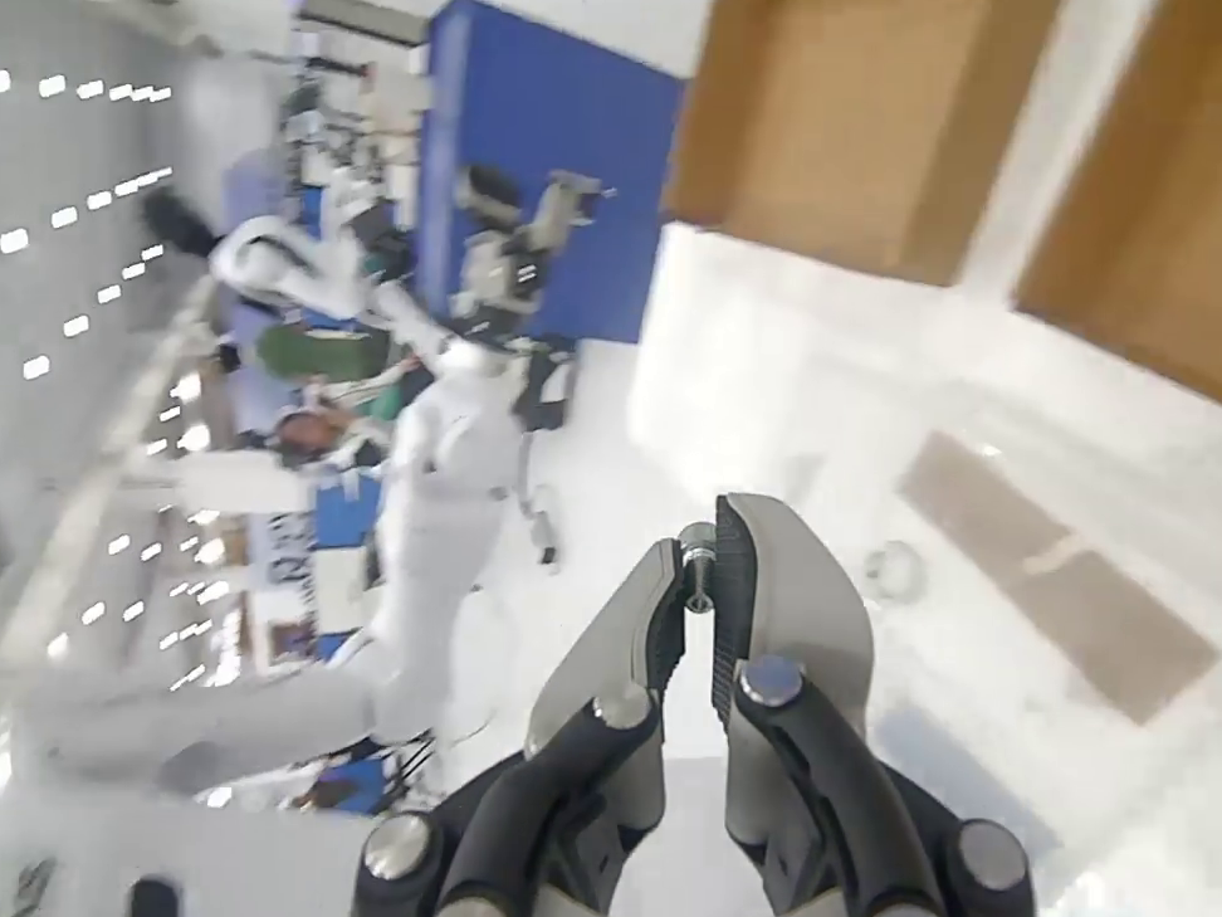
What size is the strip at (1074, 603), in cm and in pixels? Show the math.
Actual span ≈ 20.9 cm
Endpoints: (911, 468), (1181, 692)
Span in pixels = √((1181 − 911)² + (692 − 468)²) = 351 px
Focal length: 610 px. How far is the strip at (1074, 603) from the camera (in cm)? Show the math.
Distance = focal length × actual span / span in pixels = 610 × 20.9 / 351 = 36.3 cm
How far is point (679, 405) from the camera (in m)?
0.691
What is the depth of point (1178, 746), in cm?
31.7
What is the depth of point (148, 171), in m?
4.657
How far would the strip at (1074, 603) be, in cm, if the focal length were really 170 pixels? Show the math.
Distance = focal length × actual span / span in pixels = 170 × 20.9 / 351 = 10.1 cm
